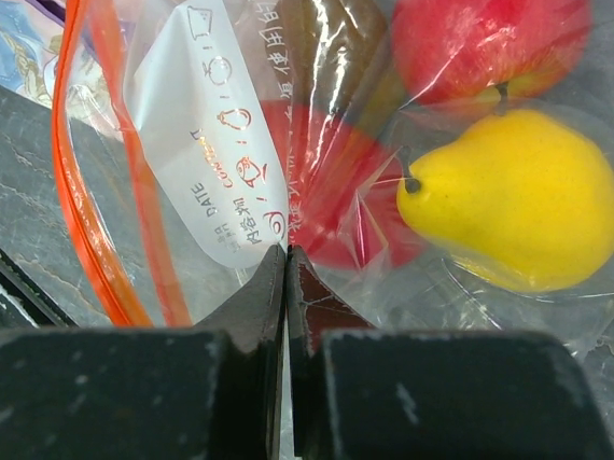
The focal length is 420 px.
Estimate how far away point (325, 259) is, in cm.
21.4
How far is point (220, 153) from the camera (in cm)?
14.5
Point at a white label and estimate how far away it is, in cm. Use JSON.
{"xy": [191, 99], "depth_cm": 14.4}
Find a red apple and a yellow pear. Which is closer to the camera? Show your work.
Red apple: pixel (342, 177), depth ≈ 21.3 cm
Yellow pear: pixel (521, 200), depth ≈ 14.7 cm
Depths: 14.7 < 21.3
Answer: yellow pear
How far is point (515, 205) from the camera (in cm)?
14.7
